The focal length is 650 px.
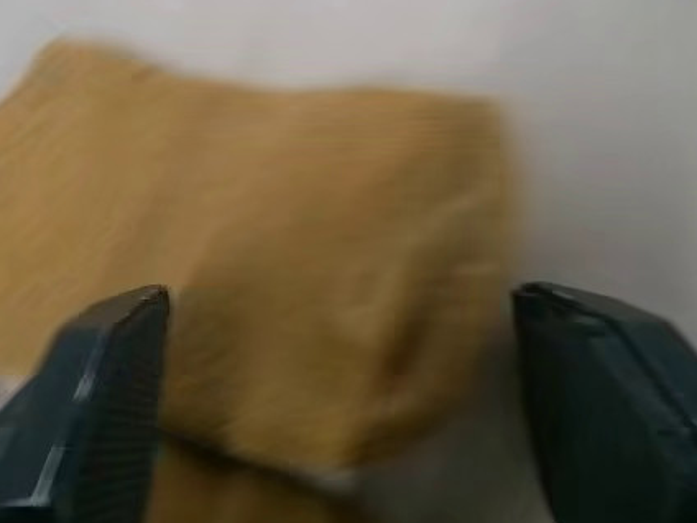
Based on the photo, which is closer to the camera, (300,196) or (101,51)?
(300,196)

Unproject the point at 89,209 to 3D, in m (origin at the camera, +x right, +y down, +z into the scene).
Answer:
(-0.052, -0.010, 0.126)

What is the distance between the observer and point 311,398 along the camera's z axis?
0.295 ft

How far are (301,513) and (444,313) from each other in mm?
33

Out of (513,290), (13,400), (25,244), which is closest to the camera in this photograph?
(13,400)

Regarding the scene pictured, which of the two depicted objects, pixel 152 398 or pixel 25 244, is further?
pixel 25 244

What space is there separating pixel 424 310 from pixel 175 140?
0.07m

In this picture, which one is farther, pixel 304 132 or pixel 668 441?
pixel 304 132

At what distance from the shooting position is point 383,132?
11.1cm

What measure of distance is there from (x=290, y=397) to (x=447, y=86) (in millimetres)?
68

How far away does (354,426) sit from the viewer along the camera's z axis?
88mm

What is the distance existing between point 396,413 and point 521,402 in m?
0.02

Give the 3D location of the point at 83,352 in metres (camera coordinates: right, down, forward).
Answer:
(-0.030, 0.010, 0.070)

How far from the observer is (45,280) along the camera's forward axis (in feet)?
0.39

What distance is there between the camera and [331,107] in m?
0.12

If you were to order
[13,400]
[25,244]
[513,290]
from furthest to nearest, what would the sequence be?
[25,244]
[513,290]
[13,400]

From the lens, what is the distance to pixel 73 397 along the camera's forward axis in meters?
0.07

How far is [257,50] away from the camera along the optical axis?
0.15 m

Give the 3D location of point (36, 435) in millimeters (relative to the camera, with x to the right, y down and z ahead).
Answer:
(-31, 17, 61)

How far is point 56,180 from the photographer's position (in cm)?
13.2

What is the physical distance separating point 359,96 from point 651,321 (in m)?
0.06

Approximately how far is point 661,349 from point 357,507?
42 millimetres

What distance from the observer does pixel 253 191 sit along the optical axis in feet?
0.37
